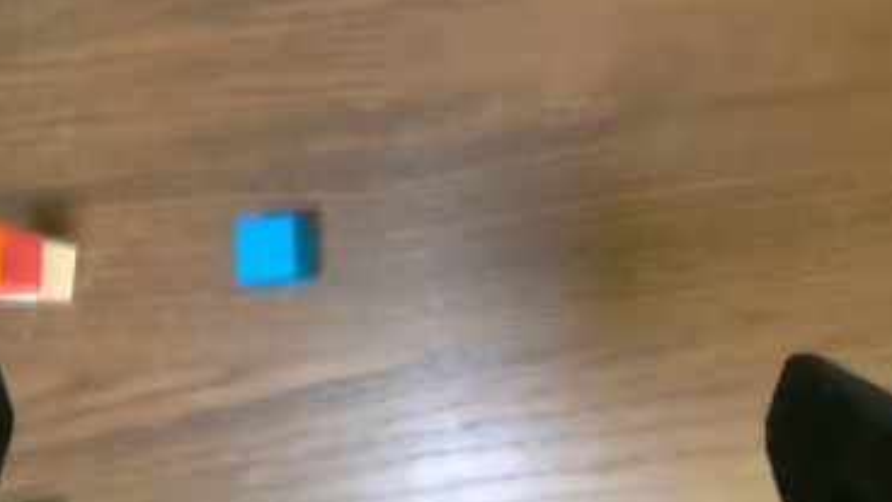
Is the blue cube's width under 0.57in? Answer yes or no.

no

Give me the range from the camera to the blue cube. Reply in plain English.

I'd estimate 12.6in.

